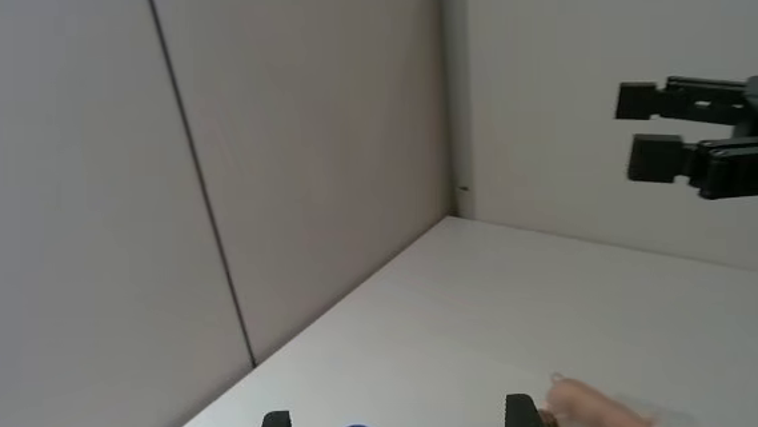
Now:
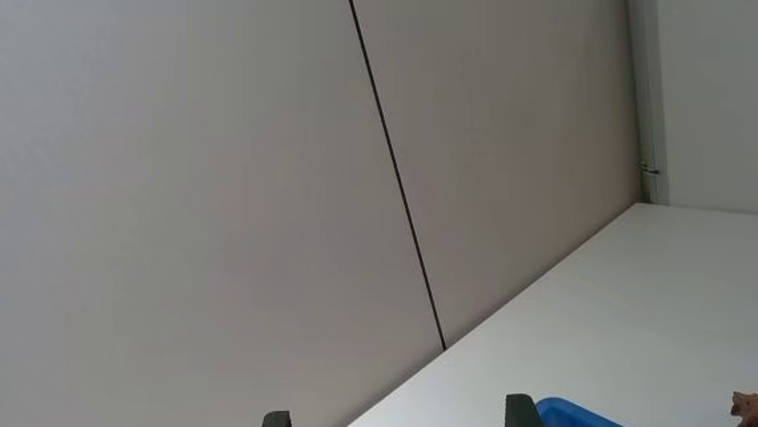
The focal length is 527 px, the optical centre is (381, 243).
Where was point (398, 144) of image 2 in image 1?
[205, 148]
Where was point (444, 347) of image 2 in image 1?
[253, 364]
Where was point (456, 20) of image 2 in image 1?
[274, 20]
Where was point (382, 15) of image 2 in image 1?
[189, 3]
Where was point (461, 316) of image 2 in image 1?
[274, 330]
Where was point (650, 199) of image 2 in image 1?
[459, 213]
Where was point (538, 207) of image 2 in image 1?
[355, 219]
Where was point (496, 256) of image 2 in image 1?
[310, 268]
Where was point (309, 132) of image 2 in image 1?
[91, 128]
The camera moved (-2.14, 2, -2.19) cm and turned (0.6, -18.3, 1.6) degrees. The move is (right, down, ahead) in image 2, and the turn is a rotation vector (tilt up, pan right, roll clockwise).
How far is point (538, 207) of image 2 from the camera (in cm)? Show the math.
In image 1: (355, 219)
Lens distortion: small
Corrected for the turn = (355, 219) rotated by (-0.6, 18.3, -1.6) degrees = (526, 222)
Disparity in y = 222 − 207 = 15 px
Pixels from centre = 222 − 243 = -21 px
Depth = (focal length × move down − pixels from centre × move ahead) ÷ disparity = (527 × 2 − (-21) × (-2.19)) ÷ 15 = (1054 − 45.99) ÷ 15 = 1008.01 ÷ 15 = 67.2 cm
